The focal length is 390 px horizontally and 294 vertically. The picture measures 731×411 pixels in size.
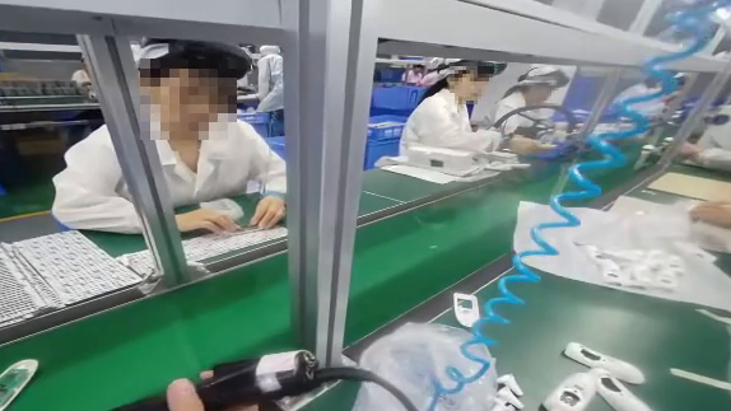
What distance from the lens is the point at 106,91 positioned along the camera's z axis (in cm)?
46.7

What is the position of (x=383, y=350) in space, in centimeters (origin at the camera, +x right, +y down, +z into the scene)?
(2.2, 22.7, 43.8)

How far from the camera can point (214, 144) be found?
103.2 centimetres

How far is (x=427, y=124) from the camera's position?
1.79 m

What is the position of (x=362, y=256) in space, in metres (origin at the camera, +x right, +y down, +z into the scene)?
(-0.006, 0.137, 0.781)

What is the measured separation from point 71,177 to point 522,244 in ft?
3.21

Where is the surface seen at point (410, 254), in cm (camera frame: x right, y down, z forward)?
(9.3, 13.8, 81.9)

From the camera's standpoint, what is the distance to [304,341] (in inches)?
14.09

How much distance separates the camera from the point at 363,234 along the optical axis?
927mm

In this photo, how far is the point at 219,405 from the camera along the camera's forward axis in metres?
0.26

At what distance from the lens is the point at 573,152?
2122mm

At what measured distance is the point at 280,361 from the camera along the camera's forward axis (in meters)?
0.25

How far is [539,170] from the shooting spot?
72.69 inches

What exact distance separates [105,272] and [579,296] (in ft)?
2.79
